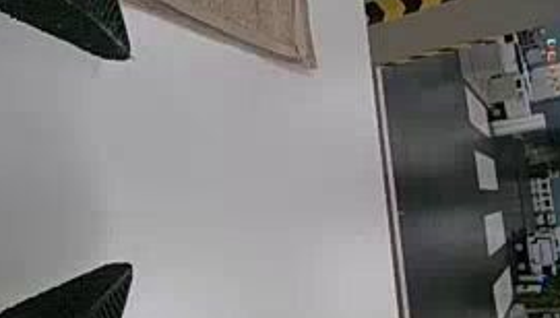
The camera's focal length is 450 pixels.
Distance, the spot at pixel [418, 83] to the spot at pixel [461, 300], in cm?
217.6cm
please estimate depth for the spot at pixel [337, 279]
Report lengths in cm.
43.7cm
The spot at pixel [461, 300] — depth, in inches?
170.5in
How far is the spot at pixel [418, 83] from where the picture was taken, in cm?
408.4cm
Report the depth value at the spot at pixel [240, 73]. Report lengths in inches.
13.9in
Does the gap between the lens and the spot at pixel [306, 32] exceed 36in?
Nope
